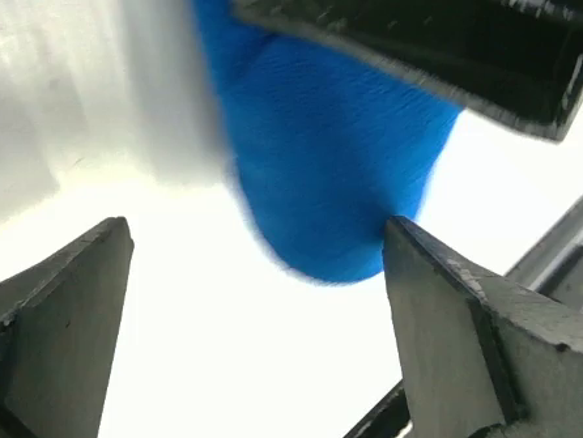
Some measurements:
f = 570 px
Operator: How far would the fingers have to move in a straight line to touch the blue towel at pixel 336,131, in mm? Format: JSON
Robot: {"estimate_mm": 33}
